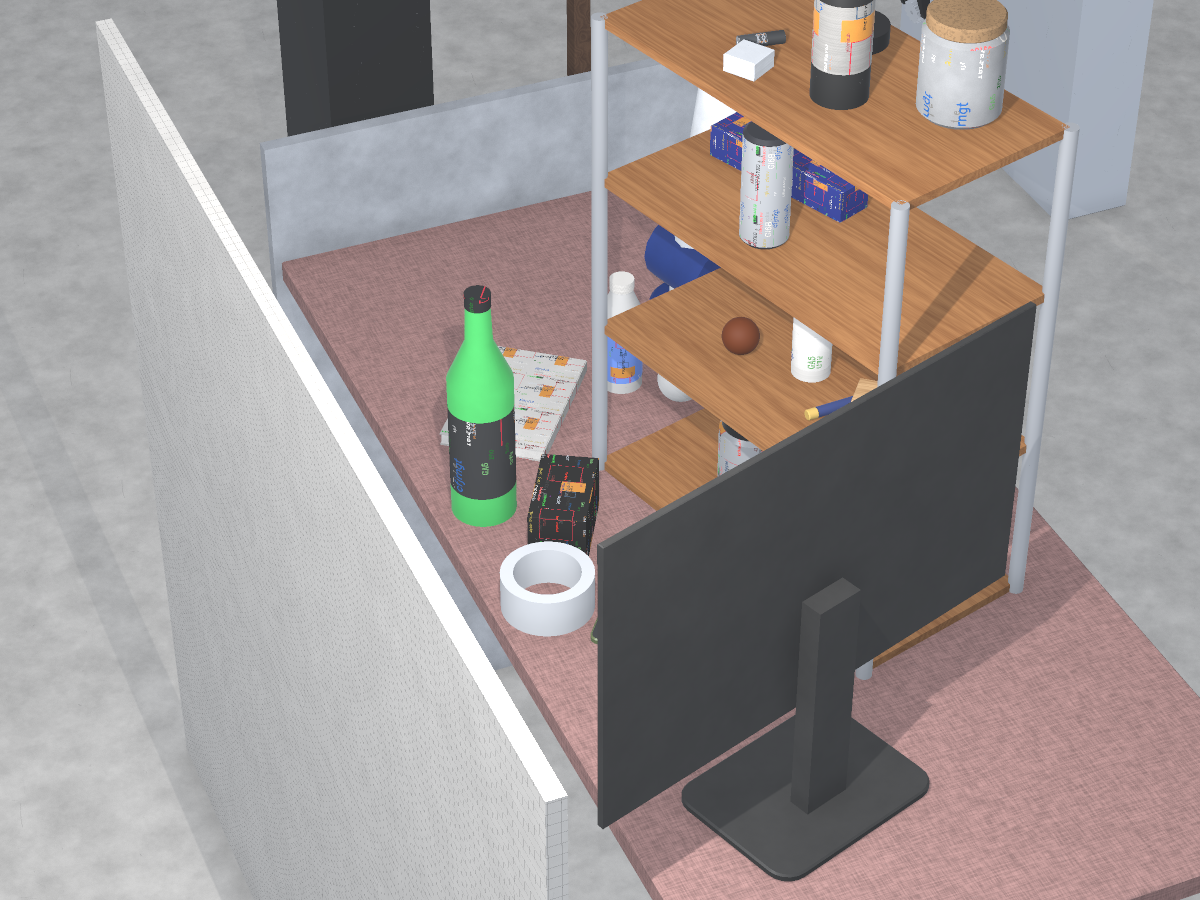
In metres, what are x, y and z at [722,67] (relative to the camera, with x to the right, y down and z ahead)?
(0.125, -0.391, 2.857)

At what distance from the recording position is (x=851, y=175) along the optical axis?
2.697m

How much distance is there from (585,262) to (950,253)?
0.807 metres

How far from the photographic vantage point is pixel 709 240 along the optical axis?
2961 mm

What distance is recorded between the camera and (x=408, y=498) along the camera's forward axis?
156.34 inches

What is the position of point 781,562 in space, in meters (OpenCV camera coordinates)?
(0.171, 0.106, 2.637)

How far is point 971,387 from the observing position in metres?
2.718

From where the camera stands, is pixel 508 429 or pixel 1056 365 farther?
pixel 1056 365

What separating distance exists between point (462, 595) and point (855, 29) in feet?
5.205

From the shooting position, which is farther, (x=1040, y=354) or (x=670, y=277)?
(x=670, y=277)

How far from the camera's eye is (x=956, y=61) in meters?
2.709

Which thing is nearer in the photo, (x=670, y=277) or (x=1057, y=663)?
(x=1057, y=663)

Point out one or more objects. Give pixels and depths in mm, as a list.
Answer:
- can (765,188): 2896 mm
- ball (740,335): 3104 mm

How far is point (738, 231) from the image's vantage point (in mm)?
2975

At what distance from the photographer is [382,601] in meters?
2.700

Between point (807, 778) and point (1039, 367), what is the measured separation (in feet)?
1.649

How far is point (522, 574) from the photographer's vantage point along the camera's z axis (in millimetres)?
3119

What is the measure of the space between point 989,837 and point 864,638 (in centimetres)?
24.2
